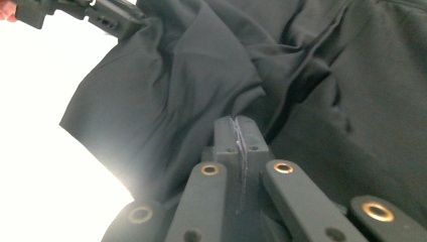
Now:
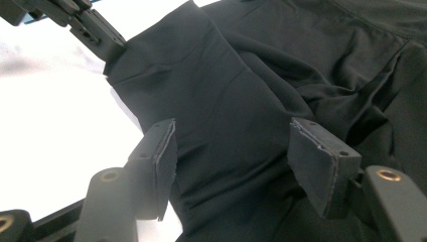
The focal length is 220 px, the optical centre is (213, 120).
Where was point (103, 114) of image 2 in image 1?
[53, 108]
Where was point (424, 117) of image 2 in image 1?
[370, 65]
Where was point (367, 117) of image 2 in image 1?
[307, 72]
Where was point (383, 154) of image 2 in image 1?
[326, 107]
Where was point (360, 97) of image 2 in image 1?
[304, 53]
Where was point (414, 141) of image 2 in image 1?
[361, 91]
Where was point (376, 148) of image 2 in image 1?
[319, 102]
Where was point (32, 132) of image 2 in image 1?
out of view
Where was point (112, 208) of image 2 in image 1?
on the gripper
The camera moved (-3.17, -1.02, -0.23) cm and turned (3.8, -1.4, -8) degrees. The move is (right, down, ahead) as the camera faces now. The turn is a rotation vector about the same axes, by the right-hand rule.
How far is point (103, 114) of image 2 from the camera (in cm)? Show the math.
Match in image 1: (53, 108)
Lens distortion: small
With the camera's turn undone = (53, 108) rotated by (-3.8, 1.4, 8) degrees = (64, 101)
Disparity in x = 64 - 103 = -39 px
Pixels from centre = 64 - 213 = -149 px
Depth = (focal length · move right - pixels from centre · move ahead) / disparity = (220 · (-3.17) - (-149) · (-0.23)) / (-39) = (-697.4 - 34.27) / (-39) = -731.67 / (-39) = 18.8 cm
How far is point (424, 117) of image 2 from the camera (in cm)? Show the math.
Match in image 1: (370, 65)
Lens distortion: small
With the camera's turn undone = (370, 65) rotated by (-3.8, 1.4, 8) degrees = (382, 102)
Disparity in x = 382 - 424 = -42 px
Pixels from centre = 382 - 213 = 169 px
Depth = (focal length · move right - pixels from centre · move ahead) / disparity = (220 · (-3.17) - 169 · (-0.23)) / (-42) = (-697.4 - (-38.87)) / (-42) = -658.53 / (-42) = 15.7 cm
